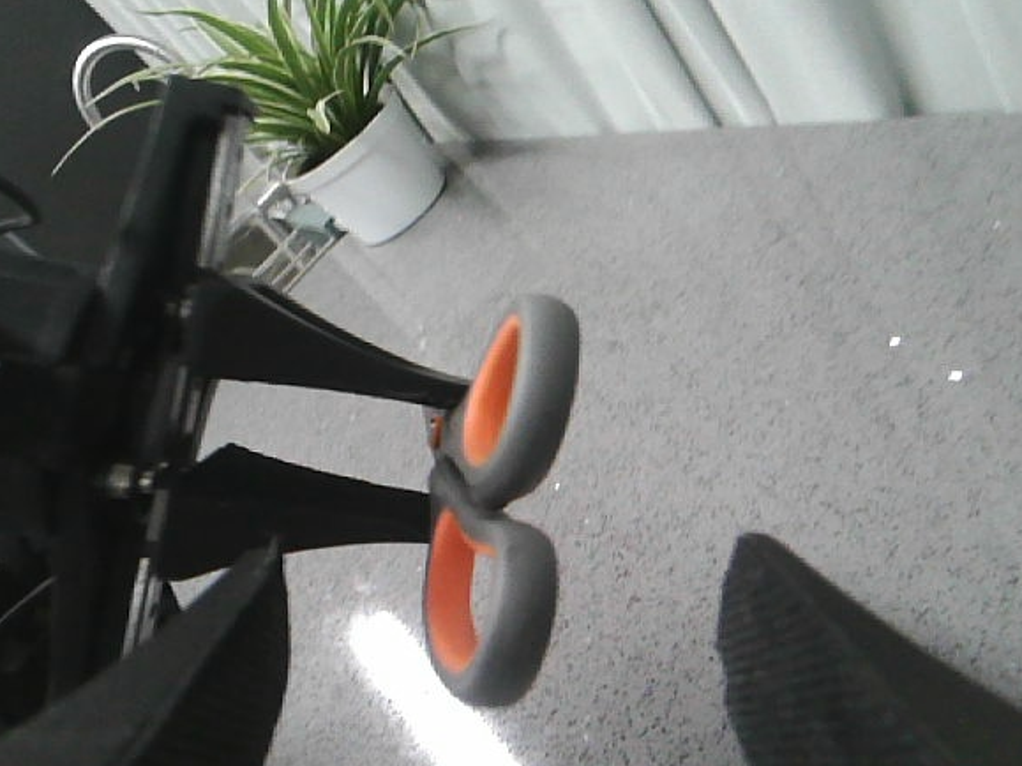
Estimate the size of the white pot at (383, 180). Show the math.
True span ≈ 15.3 cm
Edges: (332, 216), (426, 140)
Span in the image = √((426 − 332)² + (216 − 140)²) = 121 px
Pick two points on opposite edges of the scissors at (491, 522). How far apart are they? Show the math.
True span ≈ 7.1 cm
Edges: (474, 702), (512, 305)
Span in the image = √((512 − 474)² + (702 − 305)²) = 399 px
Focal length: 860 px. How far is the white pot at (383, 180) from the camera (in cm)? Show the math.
Depth = focal length × true span / span in the image = 860 × 15.3 / 121 = 108.7 cm
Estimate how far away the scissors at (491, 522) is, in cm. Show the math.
Depth = focal length × true span / span in the image = 860 × 7.1 / 399 = 15.3 cm
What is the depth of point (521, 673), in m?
0.140
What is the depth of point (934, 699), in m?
0.075
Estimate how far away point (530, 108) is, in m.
1.008
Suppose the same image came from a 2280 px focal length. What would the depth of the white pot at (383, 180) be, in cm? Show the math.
Depth = focal length × true span / span in the image = 2280 × 15.3 / 121 = 288.3 cm
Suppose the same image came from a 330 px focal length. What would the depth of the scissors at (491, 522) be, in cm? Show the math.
Depth = focal length × true span / span in the image = 330 × 7.1 / 399 = 5.9 cm
